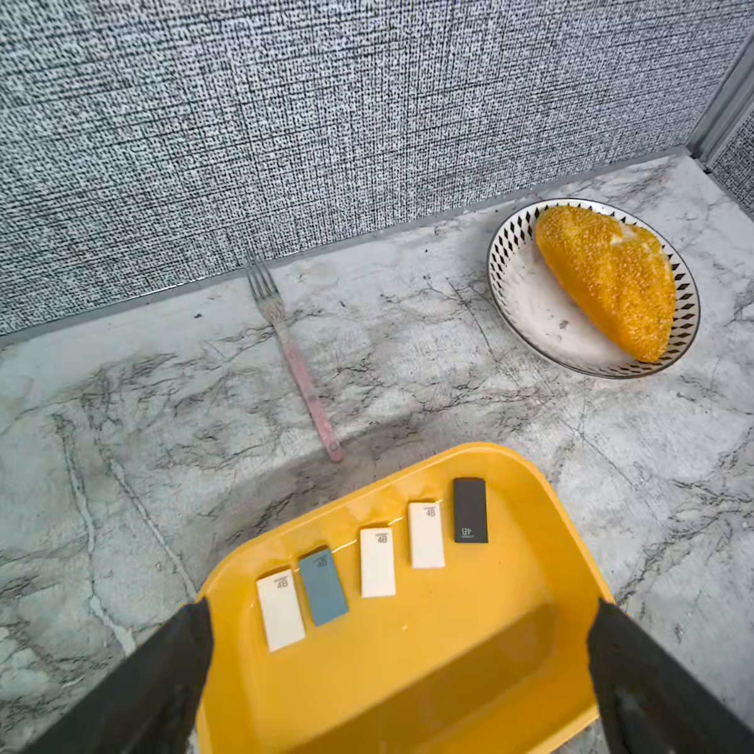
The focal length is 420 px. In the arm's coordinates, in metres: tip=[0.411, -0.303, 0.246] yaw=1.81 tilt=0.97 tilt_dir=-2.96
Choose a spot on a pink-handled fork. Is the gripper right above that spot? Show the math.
Pink-handled fork: pixel (266, 294)
Going straight down, the gripper lands at: (368, 628)
Error right in the image ≈ -0.105 m
Error up in the image ≈ 0.270 m
Image right, in the arm's axes = (cos(yaw), sin(yaw)) = (cos(1.81), sin(1.81)) = (-0.237, 0.972)
Image up, in the arm's axes = (-sin(yaw), cos(yaw)) = (-0.972, -0.237)
Move = error right × image right + error up × image up = -0.105 × (-0.237, 0.972) + 0.270 × (-0.972, -0.237) = (-0.238, -0.166) m
Goal = tip + move = (0.411, -0.303) + (-0.238, -0.166) = (0.173, -0.469) m
Distance to move = √((-0.238)² + (-0.166)²) = 0.290 m
Lined up (within 0.02 m)? 0.290 ≥ 0.02, so no
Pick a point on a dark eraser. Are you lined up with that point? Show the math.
Dark eraser: pixel (467, 488)
Going straight down, the gripper lands at: (368, 628)
Error right in the image ≈ 0.075 m
Error up in the image ≈ 0.089 m
Image right, in the arm's axes = (cos(yaw), sin(yaw)) = (cos(1.81), sin(1.81)) = (-0.237, 0.972)
Image up, in the arm's axes = (-sin(yaw), cos(yaw)) = (-0.972, -0.237)
Move = error right × image right + error up × image up = 0.075 × (-0.237, 0.972) + 0.089 × (-0.972, -0.237) = (-0.104, 0.052) m
Goal = tip + move = (0.411, -0.303) + (-0.104, 0.052) = (0.307, -0.251) m
Distance to move = √((-0.104)² + 0.052²) = 0.116 m
Lined up (within 0.02 m)? 0.116 ≥ 0.02, so no
